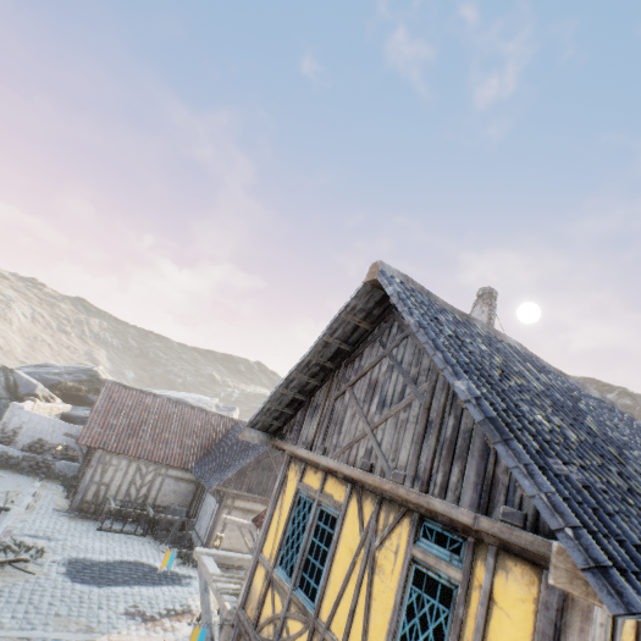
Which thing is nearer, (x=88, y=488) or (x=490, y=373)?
(x=490, y=373)

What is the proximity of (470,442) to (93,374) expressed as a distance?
43098 millimetres

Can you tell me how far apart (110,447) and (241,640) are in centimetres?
1530

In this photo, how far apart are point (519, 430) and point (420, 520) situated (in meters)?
1.86

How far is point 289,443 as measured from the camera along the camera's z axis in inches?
287

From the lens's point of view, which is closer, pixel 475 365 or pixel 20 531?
pixel 475 365

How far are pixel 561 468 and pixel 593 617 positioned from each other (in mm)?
1055

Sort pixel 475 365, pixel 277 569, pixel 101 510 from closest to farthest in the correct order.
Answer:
pixel 475 365 < pixel 277 569 < pixel 101 510

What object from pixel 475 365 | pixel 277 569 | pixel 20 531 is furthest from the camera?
pixel 20 531

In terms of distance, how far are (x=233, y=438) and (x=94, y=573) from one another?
9084 mm

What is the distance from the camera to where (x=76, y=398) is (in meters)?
37.0

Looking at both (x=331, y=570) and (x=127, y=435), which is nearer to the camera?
(x=331, y=570)

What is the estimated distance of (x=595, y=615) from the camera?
2773mm

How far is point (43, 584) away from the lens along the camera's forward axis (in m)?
11.8

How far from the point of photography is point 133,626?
10.9 m

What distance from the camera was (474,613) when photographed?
3473 mm

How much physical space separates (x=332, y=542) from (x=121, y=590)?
11.2 metres

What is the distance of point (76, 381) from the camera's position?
3809cm

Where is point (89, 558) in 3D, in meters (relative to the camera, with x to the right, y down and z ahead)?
(-8.27, 8.67, 14.25)

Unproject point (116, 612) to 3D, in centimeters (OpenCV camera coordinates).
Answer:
(-589, 855, 1142)

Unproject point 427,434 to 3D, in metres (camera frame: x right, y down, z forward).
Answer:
(1.28, 1.36, 4.52)

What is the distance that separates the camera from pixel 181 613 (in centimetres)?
1234

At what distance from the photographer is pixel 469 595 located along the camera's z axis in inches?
141
